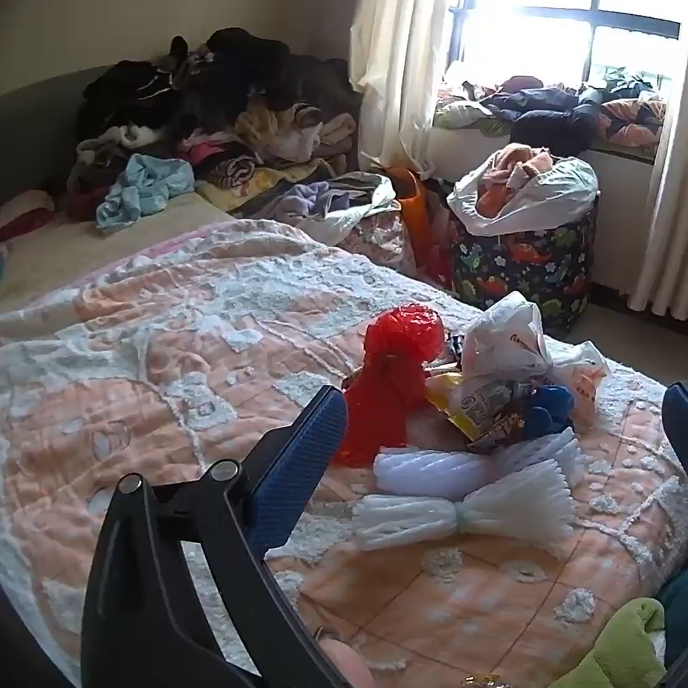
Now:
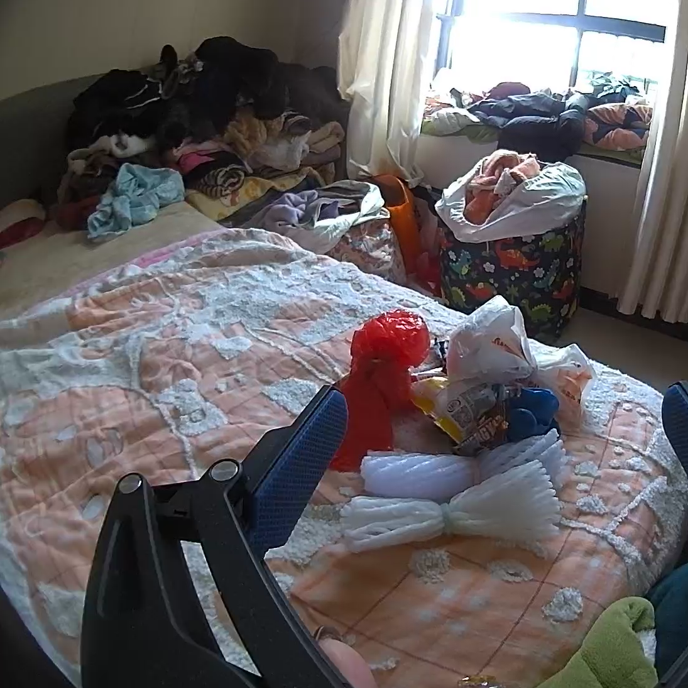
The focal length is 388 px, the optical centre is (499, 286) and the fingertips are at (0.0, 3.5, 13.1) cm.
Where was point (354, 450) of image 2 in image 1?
[366, 447]
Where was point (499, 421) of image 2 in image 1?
[515, 419]
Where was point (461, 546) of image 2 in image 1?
[474, 545]
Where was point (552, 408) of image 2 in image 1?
[567, 406]
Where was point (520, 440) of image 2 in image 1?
[535, 438]
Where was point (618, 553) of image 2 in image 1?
[630, 553]
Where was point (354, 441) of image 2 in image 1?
[366, 437]
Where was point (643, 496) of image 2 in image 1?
[655, 496]
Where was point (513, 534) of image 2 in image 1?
[526, 533]
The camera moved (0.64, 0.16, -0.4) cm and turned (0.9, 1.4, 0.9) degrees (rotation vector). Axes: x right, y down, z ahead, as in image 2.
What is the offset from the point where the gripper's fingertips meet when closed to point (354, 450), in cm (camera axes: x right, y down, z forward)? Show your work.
Same point in image 1: (366, 447)
Lens distortion: too large to triangulate
Estimated depth ~ 26.0 cm
Right of the camera ~ -11.0 cm
Down from the camera ~ 12.5 cm
From the fingertips = (right, down, depth) - fingertips = (-11.0, 12.5, 26.0) - (0.0, 3.5, 13.1) = (-11.0, 9.0, 12.9) cm
Between the fingers? no
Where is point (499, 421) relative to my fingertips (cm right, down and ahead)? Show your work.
Same point in image 1: (515, 419)
Lens distortion: small
Corrected for the turn = (515, 419) rotated by (-0.9, -1.4, -0.9) degrees = (508, 426)
Disparity in x = 508 - 499 = 9 px, too small to triangulate
Estimated depth ~ 27.1 cm
Right of the camera ~ 0.0 cm
Down from the camera ~ 9.9 cm
From the fingertips = (right, down, depth) - fingertips = (0.0, 9.9, 27.1) - (0.0, 3.5, 13.1) = (0.0, 6.4, 14.0) cm
Between the fingers? no
